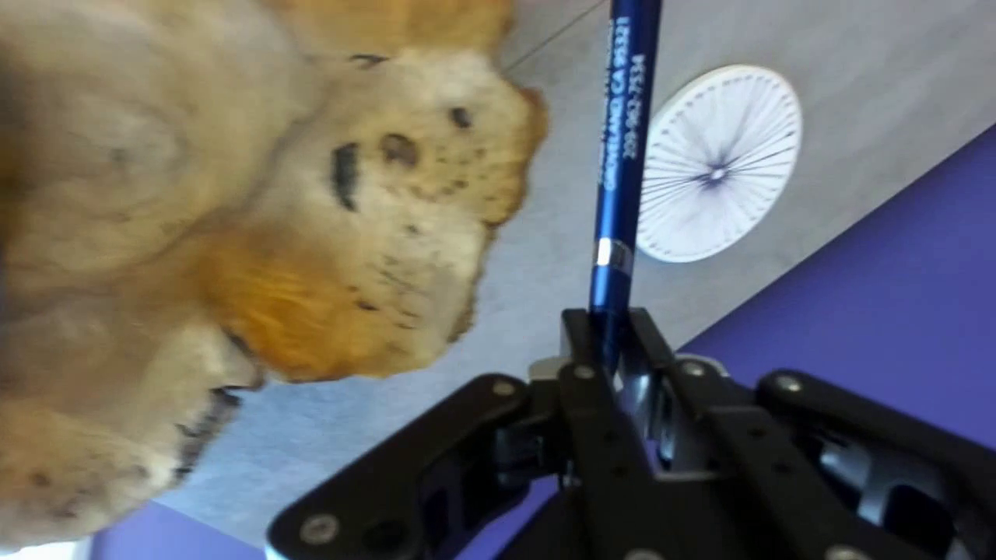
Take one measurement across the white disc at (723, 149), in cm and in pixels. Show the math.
Actual span ≈ 10.5 cm
Opposite edges: (711, 255), (733, 65)
Span in the image = √((733 − 711)² + (255 − 65)²) = 191 px
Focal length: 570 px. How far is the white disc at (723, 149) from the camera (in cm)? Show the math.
Depth = focal length × actual span ÷ span in the image = 570 × 10.5 ÷ 191 = 31.3 cm
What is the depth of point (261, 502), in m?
0.31
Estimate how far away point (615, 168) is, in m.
0.14
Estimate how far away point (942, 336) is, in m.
0.33
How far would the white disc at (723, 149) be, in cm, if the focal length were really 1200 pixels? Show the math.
Depth = focal length × actual span ÷ span in the image = 1200 × 10.5 ÷ 191 = 66.0 cm
